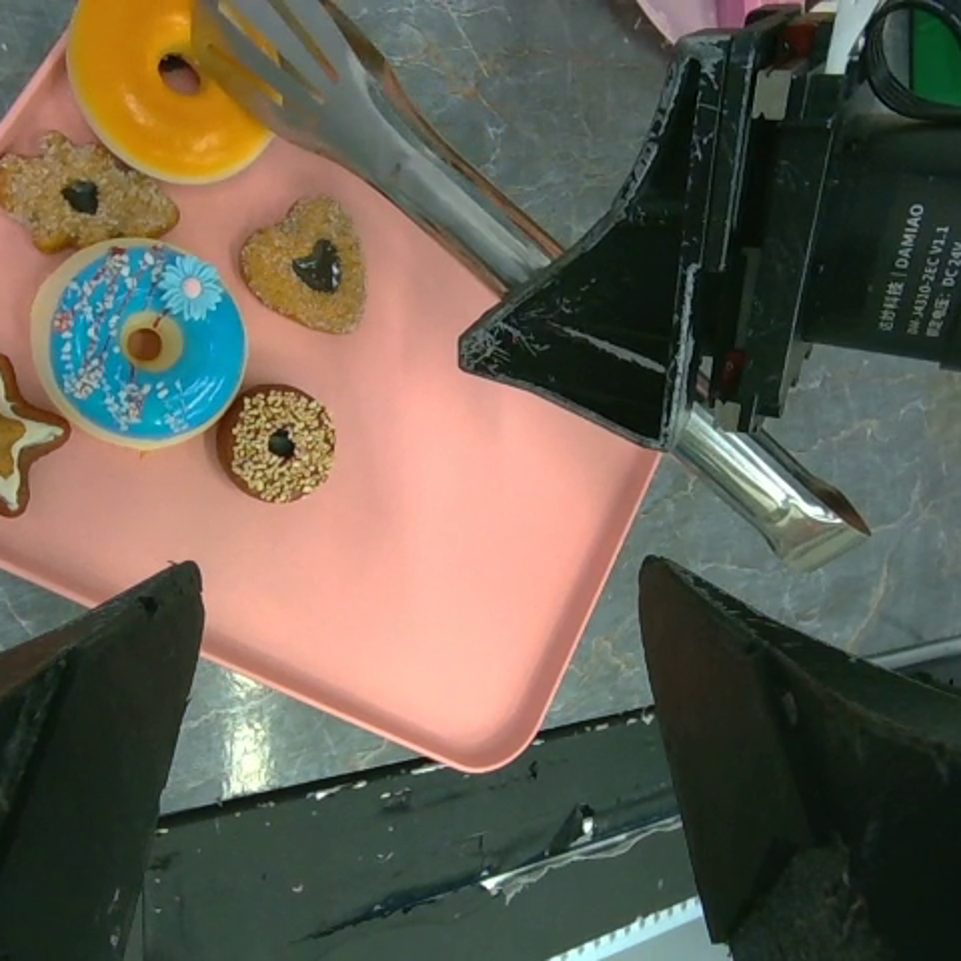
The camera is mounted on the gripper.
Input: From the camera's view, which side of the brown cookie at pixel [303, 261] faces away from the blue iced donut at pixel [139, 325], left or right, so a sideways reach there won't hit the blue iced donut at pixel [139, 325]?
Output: right
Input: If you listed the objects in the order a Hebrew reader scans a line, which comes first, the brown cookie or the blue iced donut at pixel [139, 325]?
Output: the brown cookie
